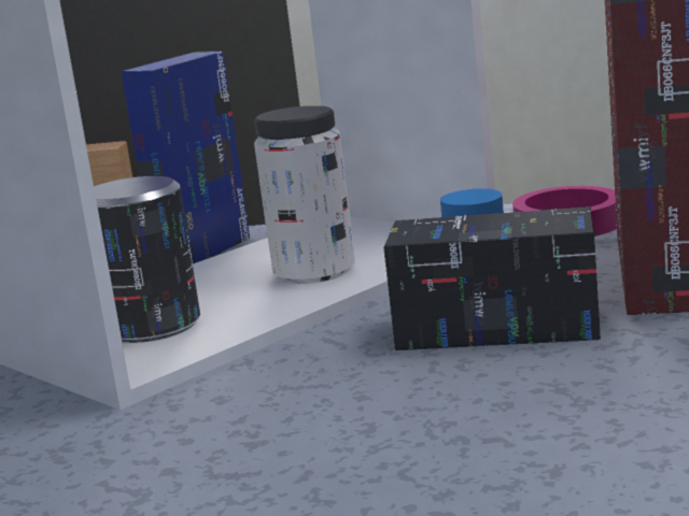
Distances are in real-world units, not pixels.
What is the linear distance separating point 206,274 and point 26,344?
205mm

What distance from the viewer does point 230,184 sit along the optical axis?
1145 mm

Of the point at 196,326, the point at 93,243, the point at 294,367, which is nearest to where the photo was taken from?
the point at 93,243

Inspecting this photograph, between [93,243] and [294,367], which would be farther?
[294,367]

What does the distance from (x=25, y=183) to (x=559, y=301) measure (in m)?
0.37

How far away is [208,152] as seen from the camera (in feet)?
3.65

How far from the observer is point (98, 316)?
2.580ft

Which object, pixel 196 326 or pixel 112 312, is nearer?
pixel 112 312

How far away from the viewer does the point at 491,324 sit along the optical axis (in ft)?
2.71

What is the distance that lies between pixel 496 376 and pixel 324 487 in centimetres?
16.8

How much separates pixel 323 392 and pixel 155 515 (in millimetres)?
168

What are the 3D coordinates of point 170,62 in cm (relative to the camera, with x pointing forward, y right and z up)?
(108.1, -15.5, 17.4)

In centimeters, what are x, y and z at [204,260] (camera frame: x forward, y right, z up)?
(108.3, -12.6, -0.2)

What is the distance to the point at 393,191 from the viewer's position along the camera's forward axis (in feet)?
3.68

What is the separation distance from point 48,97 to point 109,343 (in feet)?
0.53

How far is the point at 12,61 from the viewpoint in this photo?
773 millimetres

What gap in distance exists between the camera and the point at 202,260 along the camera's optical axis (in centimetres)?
108.3

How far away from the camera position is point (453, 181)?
3.483ft

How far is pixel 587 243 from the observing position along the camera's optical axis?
2.618ft

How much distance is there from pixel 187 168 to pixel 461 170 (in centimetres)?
24.6

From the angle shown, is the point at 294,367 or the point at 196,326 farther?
the point at 196,326

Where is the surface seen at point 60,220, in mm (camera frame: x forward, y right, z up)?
(786, -183, 24)

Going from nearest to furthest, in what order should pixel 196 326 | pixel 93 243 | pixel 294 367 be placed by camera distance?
1. pixel 93 243
2. pixel 294 367
3. pixel 196 326
